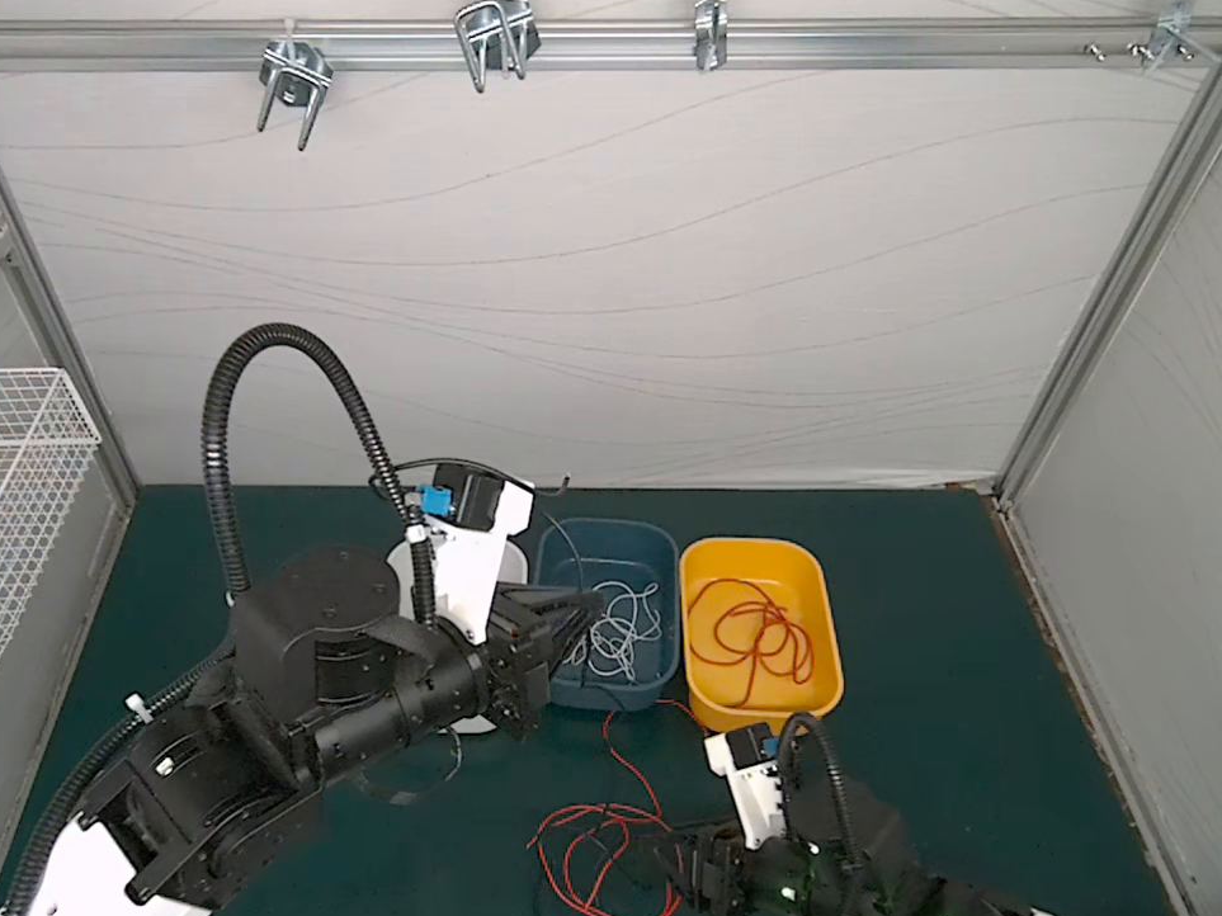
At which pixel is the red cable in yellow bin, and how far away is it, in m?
(731, 619), 1.098 m
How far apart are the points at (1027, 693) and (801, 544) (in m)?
0.306
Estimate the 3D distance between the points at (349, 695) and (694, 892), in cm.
40.3
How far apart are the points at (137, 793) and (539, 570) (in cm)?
67.7
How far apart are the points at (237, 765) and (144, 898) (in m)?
0.066
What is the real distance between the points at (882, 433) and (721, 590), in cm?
30.8
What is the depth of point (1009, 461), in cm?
124.3
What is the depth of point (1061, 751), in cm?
100.1
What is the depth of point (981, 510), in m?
1.240
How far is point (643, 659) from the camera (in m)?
1.063
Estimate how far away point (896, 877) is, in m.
0.615
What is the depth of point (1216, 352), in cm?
91.3
